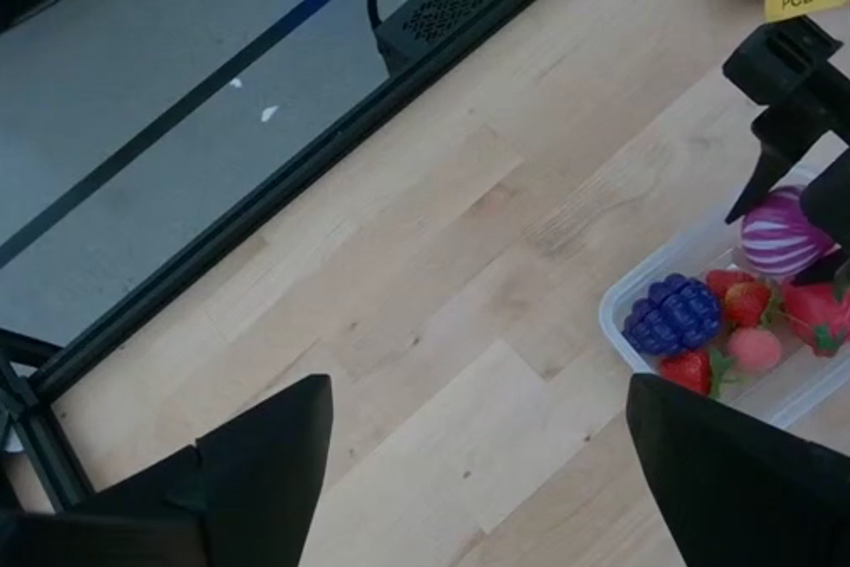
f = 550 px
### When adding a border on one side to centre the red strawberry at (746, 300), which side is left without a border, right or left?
left

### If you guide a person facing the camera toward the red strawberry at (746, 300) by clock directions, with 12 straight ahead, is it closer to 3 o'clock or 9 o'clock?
9 o'clock

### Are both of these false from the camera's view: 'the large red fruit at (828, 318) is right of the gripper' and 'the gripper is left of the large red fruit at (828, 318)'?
no

